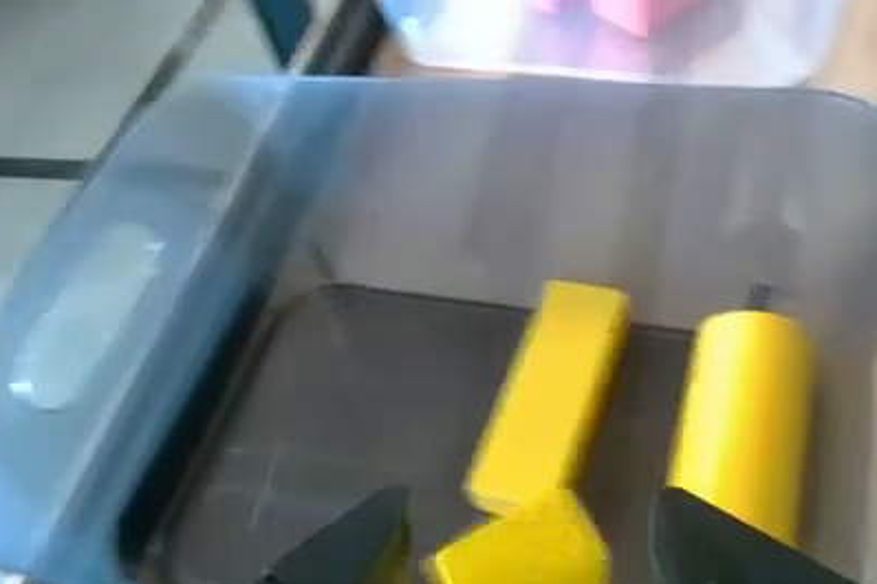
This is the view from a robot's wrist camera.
A person stands opposite the camera, facing it. Is 'reach left from the yellow bar' the right advice for getting the yellow cylinder located at [743, 426]?

Yes

Turning the camera which way, left or right, would fail to move the yellow cylinder located at [743, 426] toward the centre of the frame?

Left

